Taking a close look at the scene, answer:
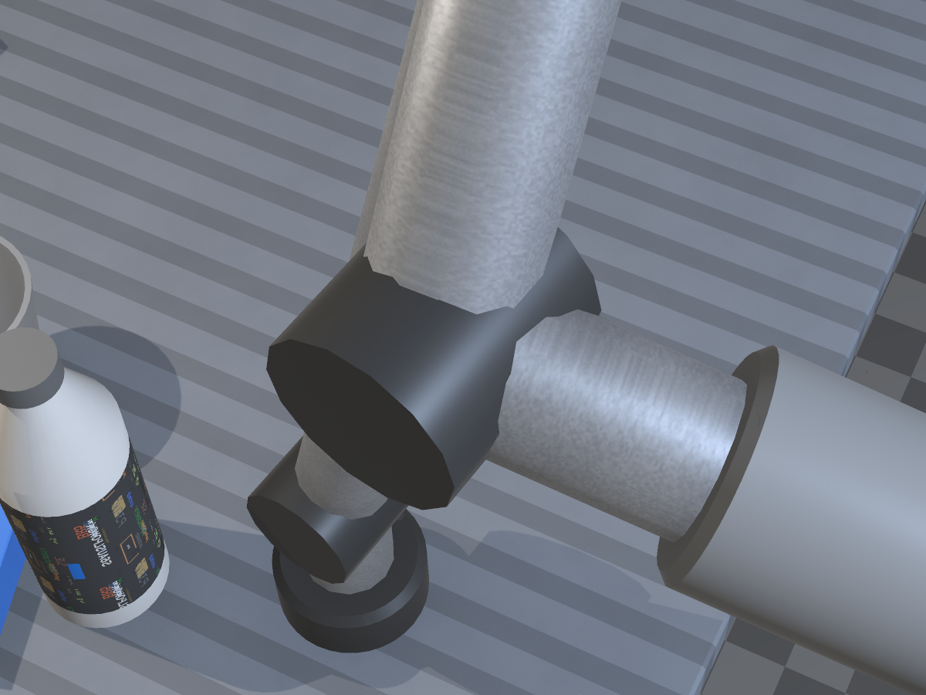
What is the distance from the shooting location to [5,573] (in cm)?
84.2

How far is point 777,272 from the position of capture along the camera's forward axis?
952mm

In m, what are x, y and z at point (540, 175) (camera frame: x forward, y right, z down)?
(0.391, 0.017, -0.037)

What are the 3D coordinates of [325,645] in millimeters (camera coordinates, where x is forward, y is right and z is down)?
(832, -63, 136)

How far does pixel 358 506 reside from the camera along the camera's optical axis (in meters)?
0.737

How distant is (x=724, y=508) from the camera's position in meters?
0.398

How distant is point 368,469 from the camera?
0.427 metres

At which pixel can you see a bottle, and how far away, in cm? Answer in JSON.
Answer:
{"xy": [75, 488], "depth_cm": 74.3}

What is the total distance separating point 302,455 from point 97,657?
0.180 m

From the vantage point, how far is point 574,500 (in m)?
0.879

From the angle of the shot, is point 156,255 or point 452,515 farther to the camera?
point 156,255

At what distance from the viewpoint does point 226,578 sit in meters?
0.860

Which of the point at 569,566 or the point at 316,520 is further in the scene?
the point at 569,566

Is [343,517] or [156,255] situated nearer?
[343,517]

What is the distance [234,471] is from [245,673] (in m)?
0.107

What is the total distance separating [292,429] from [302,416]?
1.572ft

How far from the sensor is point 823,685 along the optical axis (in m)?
1.545

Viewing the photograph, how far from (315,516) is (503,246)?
0.367 m
